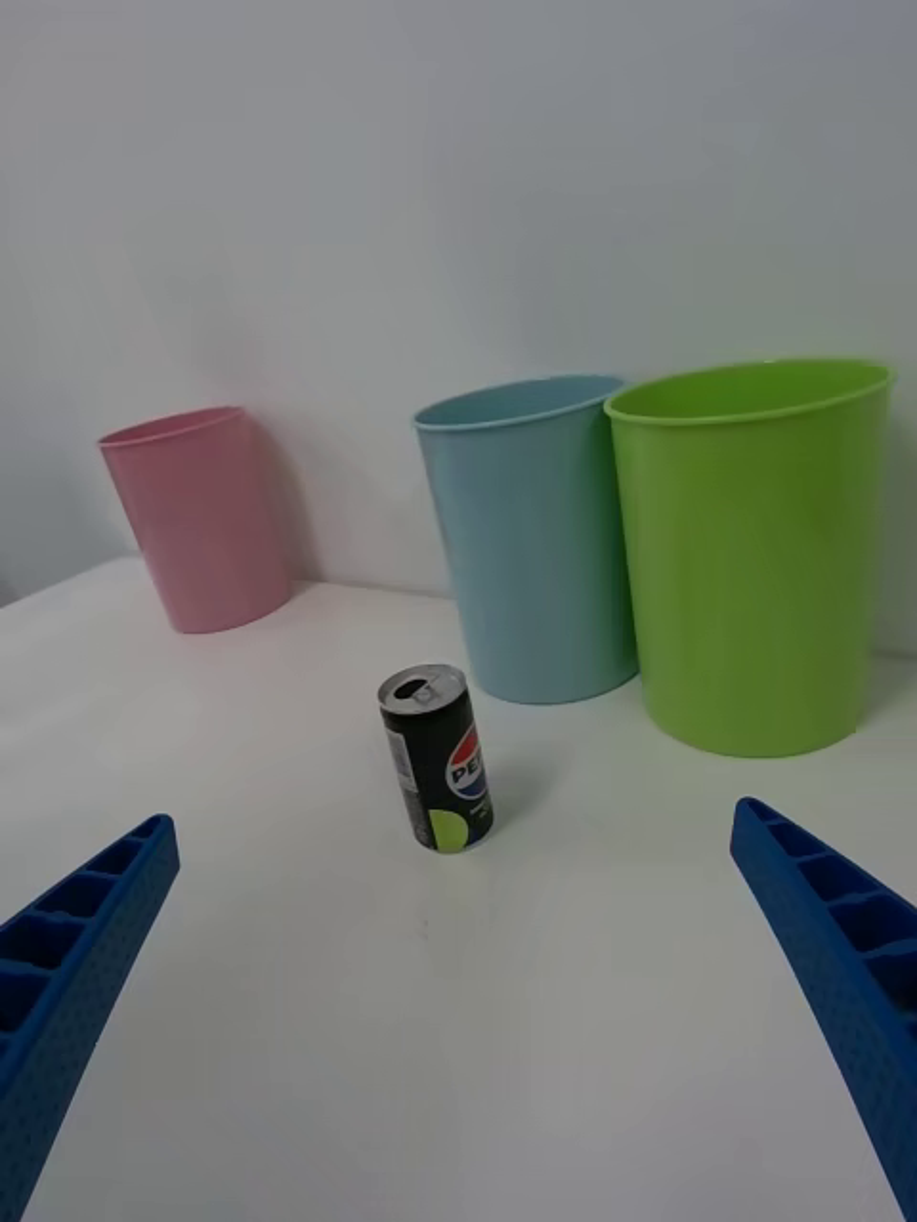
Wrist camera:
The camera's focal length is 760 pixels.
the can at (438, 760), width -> 5.0 centimetres
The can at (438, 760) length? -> 11.4 centimetres
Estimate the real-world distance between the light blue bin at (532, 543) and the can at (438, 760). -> 17.7 centimetres
